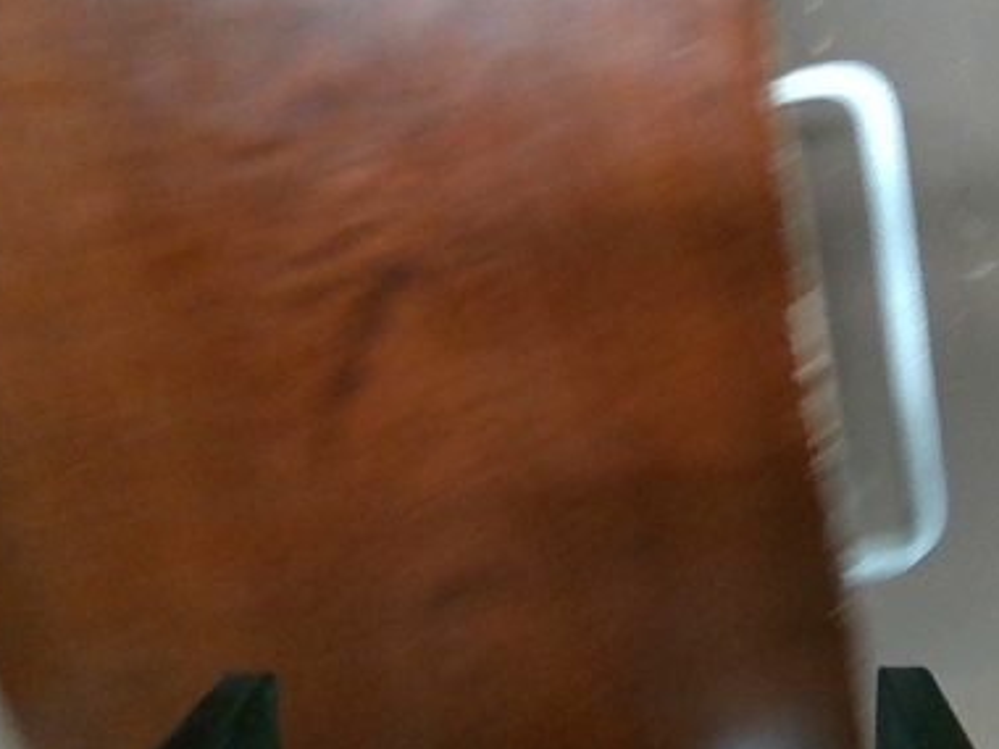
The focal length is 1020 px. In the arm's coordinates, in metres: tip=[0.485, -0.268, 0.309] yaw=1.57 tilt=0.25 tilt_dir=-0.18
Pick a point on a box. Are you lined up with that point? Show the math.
Box: at (319, 366)
Going straight down, the gripper lands at: (619, 426)
Gap right in the picture ≈ -0.077 m
Gap up in the picture ≈ 0.018 m
Picture right, in the arm's axes = (cos(yaw), sin(yaw)) = (cos(1.57), sin(1.57)) = (0.001, 1.000)
Picture up, in the arm's axes = (-sin(yaw), cos(yaw)) = (-1.000, 0.001)
Move = gap right · picture right + gap up · picture up = -0.077 · (0.001, 1.000) + 0.018 · (-1.000, 0.001) = (-0.018, -0.077) m
Target = tip + move = (0.485, -0.268) + (-0.018, -0.077) = (0.467, -0.345) m
Distance to move = √((-0.018)² + (-0.077)²) = 0.079 m
Lined up (within 0.02 m)? 0.079 ≥ 0.02, so no
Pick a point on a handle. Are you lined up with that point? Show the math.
Handle: at (903, 314)
Going straight down, the gripper lands at: (619, 426)
Gap right in the picture ≈ 0.117 m
Gap up in the picture ≈ -0.039 m, ignoring height (the point only appears above the landing spot because of the viewpoint)
Picture right, in the arm's axes = (cos(yaw), sin(yaw)) = (cos(1.57), sin(1.57)) = (0.001, 1.000)
Picture up, in the arm's axes = (-sin(yaw), cos(yaw)) = (-1.000, 0.001)
Move = gap right · picture right + gap up · picture up = 0.117 · (0.001, 1.000) + (-0.039) · (-1.000, 0.001) = (0.039, 0.117) m
Target = tip + move = (0.485, -0.268) + (0.039, 0.117) = (0.524, -0.151) m
Distance to move = √(0.039² + 0.117²) = 0.123 m
Lined up (within 0.02 m)? 0.123 ≥ 0.02, so no
